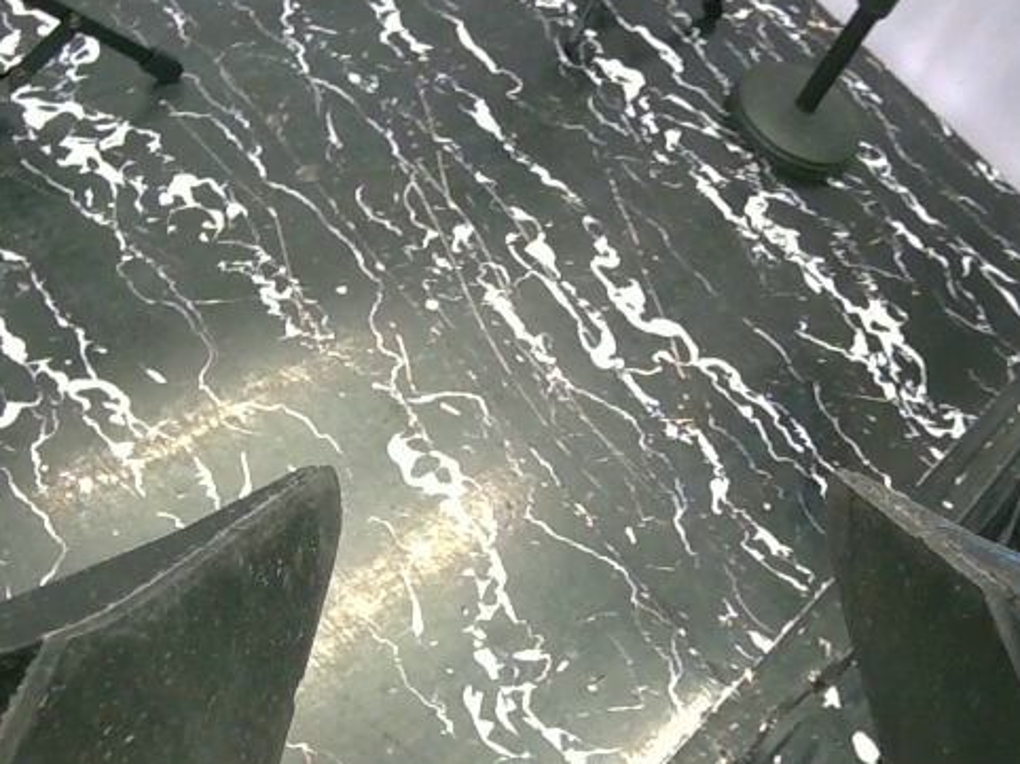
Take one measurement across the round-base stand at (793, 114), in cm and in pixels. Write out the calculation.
Actual size ≈ 10.7 cm
Edges: (749, 70), (846, 168)
Size in the image = √((846 - 749)² + (168 - 70)²) = 138 px
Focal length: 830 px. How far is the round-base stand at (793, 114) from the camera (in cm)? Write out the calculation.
Depth = focal length · actual size / size in the image = 830 · 10.7 / 138 = 64.4 cm
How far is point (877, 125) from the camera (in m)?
0.68
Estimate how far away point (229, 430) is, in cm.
39.0
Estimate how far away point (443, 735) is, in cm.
35.8
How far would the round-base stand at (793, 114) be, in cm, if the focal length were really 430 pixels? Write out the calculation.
Depth = focal length · actual size / size in the image = 430 · 10.7 / 138 = 33.3 cm
